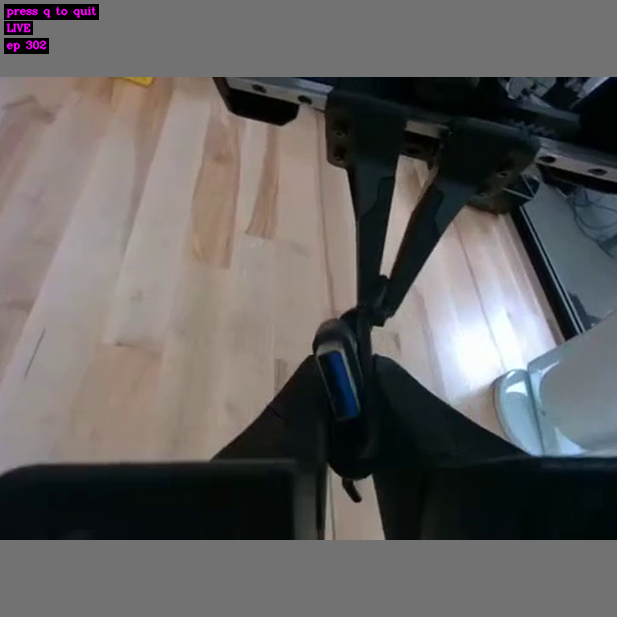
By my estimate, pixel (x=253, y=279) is 38.0 centimeters from the camera.
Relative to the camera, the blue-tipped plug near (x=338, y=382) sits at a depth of 8.4 centimeters.
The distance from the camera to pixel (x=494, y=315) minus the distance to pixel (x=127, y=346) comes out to 20.7 centimeters.
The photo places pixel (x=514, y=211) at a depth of 66.6 centimeters.
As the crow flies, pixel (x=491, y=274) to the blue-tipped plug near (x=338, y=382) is 53.2 centimeters.
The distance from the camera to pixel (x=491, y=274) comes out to 55.5 centimeters.
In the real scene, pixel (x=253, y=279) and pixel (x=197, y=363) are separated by 10.0 centimeters, point to point.
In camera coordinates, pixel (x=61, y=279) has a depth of 30.4 centimeters.
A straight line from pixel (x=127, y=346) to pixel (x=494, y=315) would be 41.1 centimeters long.
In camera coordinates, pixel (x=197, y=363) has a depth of 31.4 centimeters.
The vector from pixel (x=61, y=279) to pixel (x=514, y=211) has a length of 64.2 centimeters.
